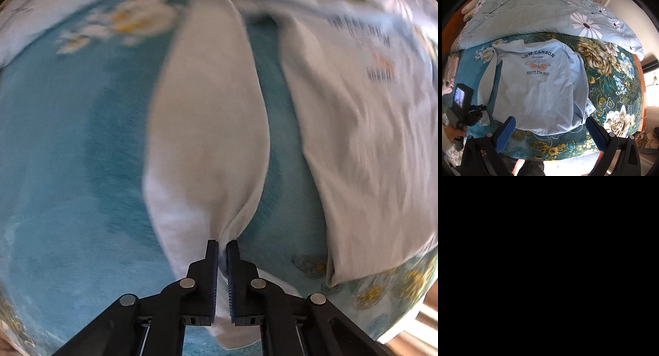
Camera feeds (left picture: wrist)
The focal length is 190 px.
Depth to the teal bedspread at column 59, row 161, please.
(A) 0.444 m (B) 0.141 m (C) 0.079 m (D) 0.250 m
(B) 0.141 m
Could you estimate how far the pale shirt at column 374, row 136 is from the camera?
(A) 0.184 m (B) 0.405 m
(A) 0.184 m
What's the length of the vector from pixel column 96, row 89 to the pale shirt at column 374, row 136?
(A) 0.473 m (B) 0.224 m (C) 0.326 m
(C) 0.326 m
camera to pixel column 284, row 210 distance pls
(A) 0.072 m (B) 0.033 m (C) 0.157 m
(C) 0.157 m
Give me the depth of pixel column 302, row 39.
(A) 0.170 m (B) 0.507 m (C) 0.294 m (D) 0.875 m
(A) 0.170 m
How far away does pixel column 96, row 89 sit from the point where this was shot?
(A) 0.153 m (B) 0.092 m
(A) 0.153 m
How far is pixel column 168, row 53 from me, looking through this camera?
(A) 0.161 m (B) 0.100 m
(A) 0.161 m
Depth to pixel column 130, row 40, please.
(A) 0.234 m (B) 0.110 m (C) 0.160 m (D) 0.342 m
(C) 0.160 m
